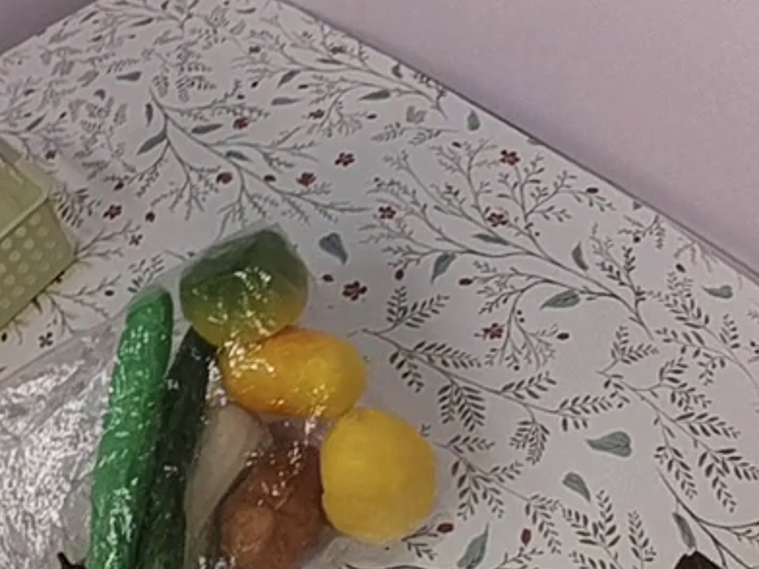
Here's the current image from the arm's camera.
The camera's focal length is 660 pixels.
Q: With image x growing to the right, if the target is the lemon and the gripper is at the green-yellow fruit at x=244, y=285, is the error (target x minus gripper x) negative or positive?
A: positive
Q: Between the claim that the lemon is further left than the cucumber and the claim that the cucumber is further left than the lemon, which is mistaken, the second claim or the first claim?
A: the first claim
Q: To fix the centring error on the cucumber, should the camera be rotated right or left?
A: left
